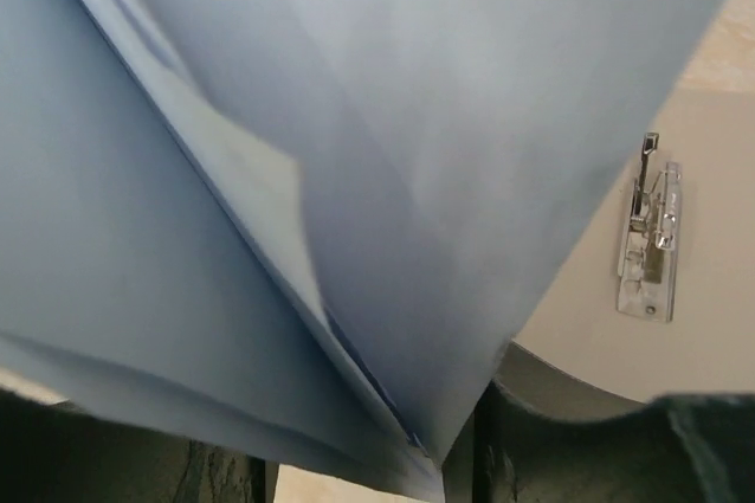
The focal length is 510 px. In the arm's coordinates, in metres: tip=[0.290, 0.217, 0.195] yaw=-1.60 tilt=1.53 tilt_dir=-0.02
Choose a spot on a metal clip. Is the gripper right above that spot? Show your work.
Metal clip: pixel (650, 245)
Where the gripper would land: (427, 451)
Error right in the picture ≈ 0.154 m
Error up in the picture ≈ 0.117 m
Picture right, in the arm's axes = (cos(yaw), sin(yaw)) = (cos(-1.60), sin(-1.60)) = (-0.029, -1.000)
Picture up, in the arm's axes = (-sin(yaw), cos(yaw)) = (1.000, -0.029)
Move = error right × picture right + error up × picture up = 0.154 × (-0.029, -1.000) + 0.117 × (1.000, -0.029) = (0.113, -0.157) m
Target = tip + move = (0.290, 0.217) + (0.113, -0.157) = (0.403, 0.060) m
Length of the move = √(0.113² + (-0.157)²) = 0.193 m
Lined up (within 0.02 m)? 0.193 ≥ 0.02, so no
